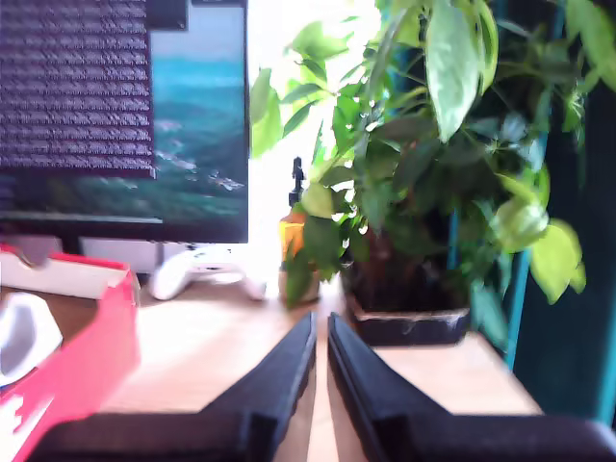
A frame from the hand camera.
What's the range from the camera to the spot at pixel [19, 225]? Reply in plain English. Roughly 49.9 cm from the viewpoint.
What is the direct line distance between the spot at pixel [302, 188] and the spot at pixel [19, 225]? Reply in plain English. It comes to 32.4 cm.
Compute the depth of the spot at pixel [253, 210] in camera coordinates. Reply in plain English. Approximately 47.2 cm.
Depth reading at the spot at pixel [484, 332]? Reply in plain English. Estimated at 52.1 cm.
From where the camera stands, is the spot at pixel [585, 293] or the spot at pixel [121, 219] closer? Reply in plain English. the spot at pixel [121, 219]
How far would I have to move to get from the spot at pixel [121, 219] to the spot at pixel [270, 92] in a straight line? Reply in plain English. About 21.4 cm.
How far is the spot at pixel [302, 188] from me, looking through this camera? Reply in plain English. I'd estimate 52.7 cm.
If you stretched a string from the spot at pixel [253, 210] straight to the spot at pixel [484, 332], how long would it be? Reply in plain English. I'd say 30.7 cm.
